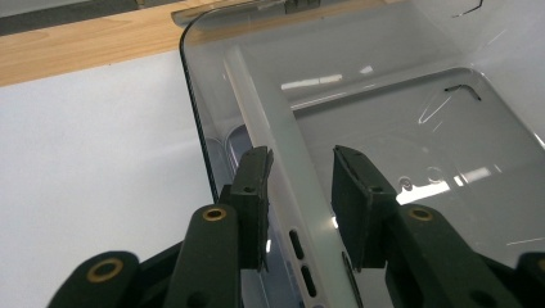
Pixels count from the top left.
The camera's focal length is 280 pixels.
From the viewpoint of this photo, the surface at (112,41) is 28.6 cm away.
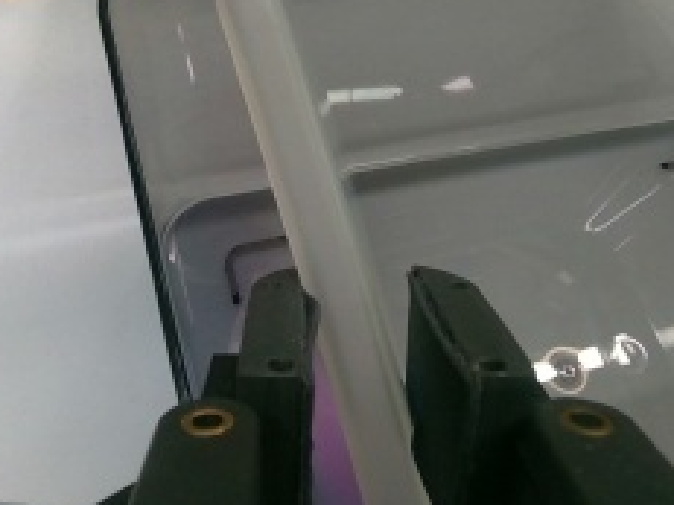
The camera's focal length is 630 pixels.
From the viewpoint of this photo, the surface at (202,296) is 18.8 cm away.
